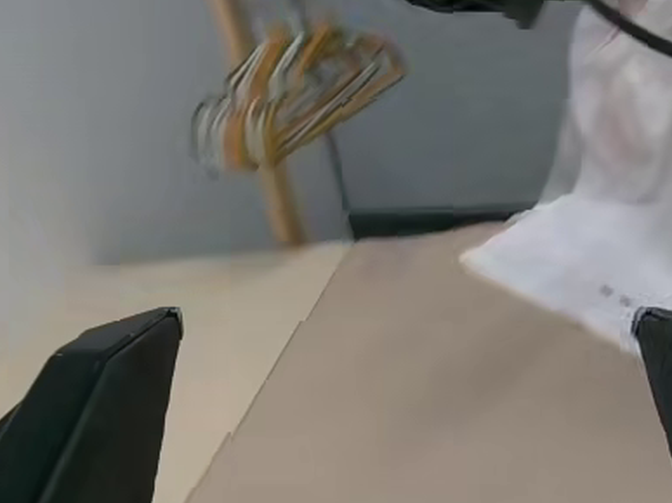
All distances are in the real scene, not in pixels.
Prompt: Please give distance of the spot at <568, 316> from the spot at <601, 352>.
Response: I'd say 5.9 centimetres.

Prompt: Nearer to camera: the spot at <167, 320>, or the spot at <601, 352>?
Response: Should be the spot at <167, 320>.

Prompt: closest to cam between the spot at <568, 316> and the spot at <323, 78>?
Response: Going with the spot at <568, 316>.

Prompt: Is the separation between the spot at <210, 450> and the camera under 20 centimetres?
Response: no

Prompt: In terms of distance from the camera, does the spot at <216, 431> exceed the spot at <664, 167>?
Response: no

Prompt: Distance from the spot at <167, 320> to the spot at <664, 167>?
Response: The distance is about 57.7 centimetres.

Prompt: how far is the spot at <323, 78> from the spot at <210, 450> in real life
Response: Around 45.6 centimetres, point to point.

